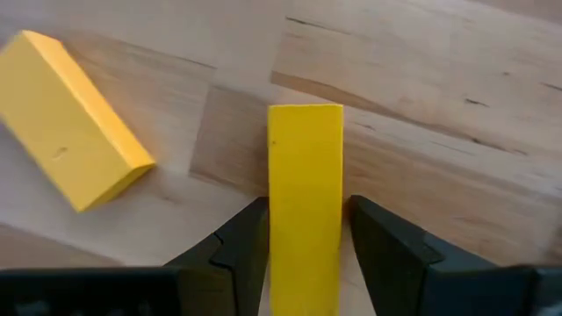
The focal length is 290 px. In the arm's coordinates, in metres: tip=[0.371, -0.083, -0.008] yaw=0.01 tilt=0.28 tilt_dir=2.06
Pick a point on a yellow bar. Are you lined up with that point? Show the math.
Yellow bar: at (306, 202)
Spot straight below the gripper: (313, 207)
Error right in the image: about -0.002 m
Error up in the image: about 0.005 m
Image right, in the arm's axes = (cos(yaw), sin(yaw)) = (cos(0.01), sin(0.01)) = (1.000, 0.010)
Image up, in the arm's axes = (-sin(yaw), cos(yaw)) = (-0.010, 1.000)
Move = error right * image right + error up * image up = -0.002 * (1.000, 0.010) + 0.005 * (-0.010, 1.000) = (-0.002, 0.005) m
Goal = tip + move = (0.371, -0.083) + (-0.002, 0.005) = (0.369, -0.078) m
Length of the move = sqrt((-0.002)^2 + 0.005^2) = 0.005 m
Lined up (within 0.02 m)? 0.005 < 0.02, so yes
